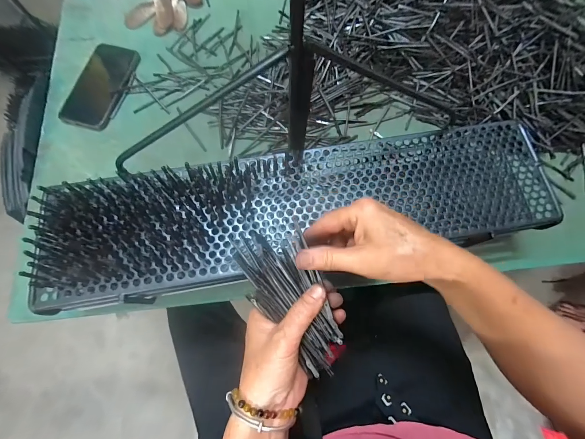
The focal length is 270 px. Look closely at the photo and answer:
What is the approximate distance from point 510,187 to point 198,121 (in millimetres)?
457

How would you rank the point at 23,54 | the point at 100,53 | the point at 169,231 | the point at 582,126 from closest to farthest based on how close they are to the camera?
the point at 169,231, the point at 582,126, the point at 100,53, the point at 23,54

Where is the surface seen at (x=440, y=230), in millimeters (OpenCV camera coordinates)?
(174, 13, 312)

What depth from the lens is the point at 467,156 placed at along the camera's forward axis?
0.34 meters

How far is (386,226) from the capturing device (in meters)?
0.22

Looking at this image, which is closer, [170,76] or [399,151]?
[399,151]

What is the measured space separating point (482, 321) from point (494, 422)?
3.397 ft

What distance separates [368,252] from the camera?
222 millimetres

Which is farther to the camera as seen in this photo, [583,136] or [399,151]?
[583,136]

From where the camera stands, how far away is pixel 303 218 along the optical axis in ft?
1.03

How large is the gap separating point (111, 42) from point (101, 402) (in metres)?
1.01

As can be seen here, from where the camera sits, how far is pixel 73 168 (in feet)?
1.37

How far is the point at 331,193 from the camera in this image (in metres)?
0.32

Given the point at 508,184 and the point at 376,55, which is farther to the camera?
the point at 376,55

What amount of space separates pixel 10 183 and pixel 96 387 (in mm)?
765

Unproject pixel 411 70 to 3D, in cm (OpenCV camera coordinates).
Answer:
(20.8, -26.1, 46.5)

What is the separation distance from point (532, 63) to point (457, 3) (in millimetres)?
155

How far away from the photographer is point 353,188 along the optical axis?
1.070 ft

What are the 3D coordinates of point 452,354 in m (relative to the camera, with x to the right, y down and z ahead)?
(0.246, 0.208, 0.411)

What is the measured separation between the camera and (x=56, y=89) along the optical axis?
44.3 cm

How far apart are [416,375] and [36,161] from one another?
66.9 centimetres

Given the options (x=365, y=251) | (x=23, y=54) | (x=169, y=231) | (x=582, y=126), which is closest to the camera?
(x=365, y=251)

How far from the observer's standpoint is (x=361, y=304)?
0.45 metres
